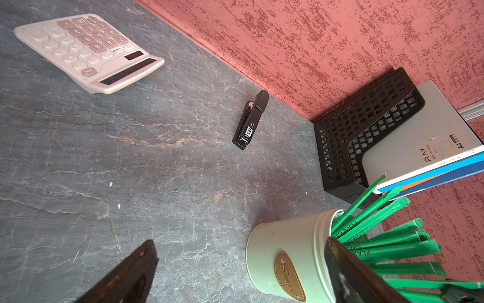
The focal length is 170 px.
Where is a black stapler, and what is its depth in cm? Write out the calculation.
Location: (254, 108)
Opposite edges: (237, 146), (262, 90)
Span in pixels = √((262 − 237)² + (146 − 90)²) = 61 px
Actual span ≈ 14.8 cm
Depth = focal length × actual span ÷ span in pixels = 170 × 14.8 ÷ 61 = 41.2 cm
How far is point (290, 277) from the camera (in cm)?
21.5
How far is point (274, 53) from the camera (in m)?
0.478
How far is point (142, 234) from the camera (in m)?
0.221
